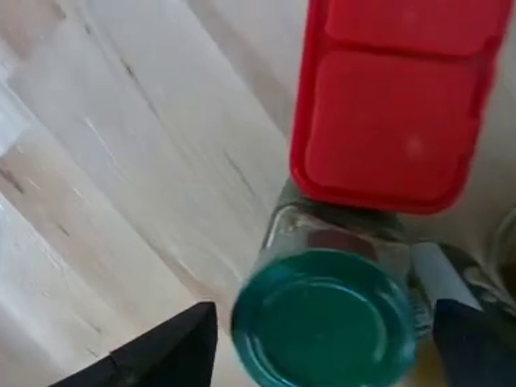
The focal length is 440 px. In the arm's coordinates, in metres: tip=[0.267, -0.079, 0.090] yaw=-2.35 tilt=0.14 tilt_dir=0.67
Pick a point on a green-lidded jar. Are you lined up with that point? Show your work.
Green-lidded jar: at (323, 331)
Spot straight below the gripper: (329, 318)
Offset right in the picture ≈ -0.001 m
Offset up in the picture ≈ 0.003 m
Picture right, in the arm's axes = (cos(yaw), sin(yaw)) = (cos(-2.35), sin(-2.35)) = (-0.703, -0.711)
Picture up, in the arm's axes = (-sin(yaw), cos(yaw)) = (0.711, -0.703)
Move = offset right * picture right + offset up * picture up = -0.001 * (-0.703, -0.711) + 0.003 * (0.711, -0.703) = (0.003, -0.001) m
Goal = tip + move = (0.267, -0.079) + (0.003, -0.001) = (0.270, -0.080) m
Distance to move = sqrt(0.003^2 + (-0.001)^2) = 0.003 m
Lined up (within 0.02 m)? 0.003 < 0.02, so yes
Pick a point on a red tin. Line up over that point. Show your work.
Red tin: at (401, 97)
Spot straight below the gripper: (329, 318)
Offset right in the picture ≈ 0.015 m
Offset up in the picture ≈ 0.053 m
Picture right, in the arm's axes = (cos(yaw), sin(yaw)) = (cos(-2.35), sin(-2.35)) = (-0.703, -0.711)
Picture up, in the arm's axes = (-sin(yaw), cos(yaw)) = (0.711, -0.703)
Move = offset right * picture right + offset up * picture up = 0.015 * (-0.703, -0.711) + 0.053 * (0.711, -0.703) = (0.027, -0.048) m
Goal = tip + move = (0.267, -0.079) + (0.027, -0.048) = (0.294, -0.127) m
Distance to move = sqrt(0.027^2 + (-0.048)^2) = 0.055 m
Already lined up (within 0.02 m)? 0.055 >= 0.02, so no
